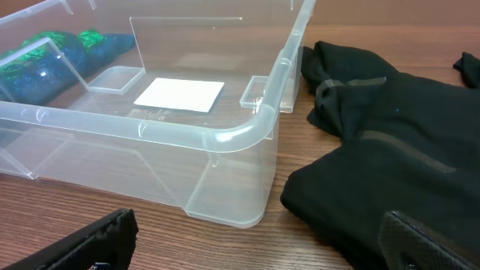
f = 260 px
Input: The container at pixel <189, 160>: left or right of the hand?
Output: left
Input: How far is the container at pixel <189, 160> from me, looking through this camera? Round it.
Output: 18 centimetres
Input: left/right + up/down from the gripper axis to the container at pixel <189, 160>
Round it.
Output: 5 centimetres to the left, 3 centimetres down
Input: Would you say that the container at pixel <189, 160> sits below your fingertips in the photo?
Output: no
